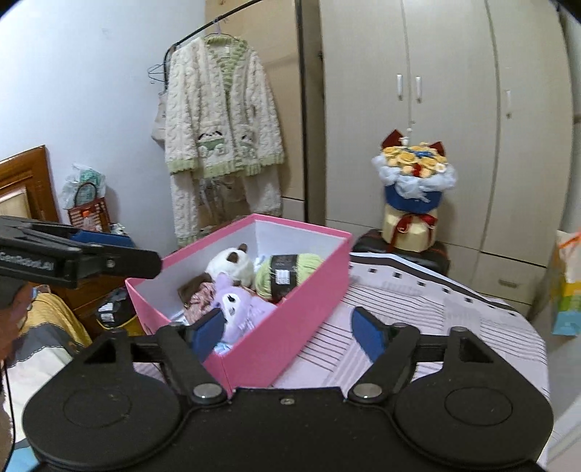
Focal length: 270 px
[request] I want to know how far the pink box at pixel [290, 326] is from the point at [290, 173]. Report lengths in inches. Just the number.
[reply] 45.5
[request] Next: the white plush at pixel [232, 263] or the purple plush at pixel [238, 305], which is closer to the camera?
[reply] purple plush
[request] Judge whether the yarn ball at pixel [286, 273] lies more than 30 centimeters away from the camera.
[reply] Yes.
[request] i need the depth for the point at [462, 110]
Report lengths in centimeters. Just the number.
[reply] 71.9
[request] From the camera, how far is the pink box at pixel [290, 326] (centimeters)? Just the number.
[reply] 30.5
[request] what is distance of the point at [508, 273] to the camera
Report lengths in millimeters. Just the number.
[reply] 841
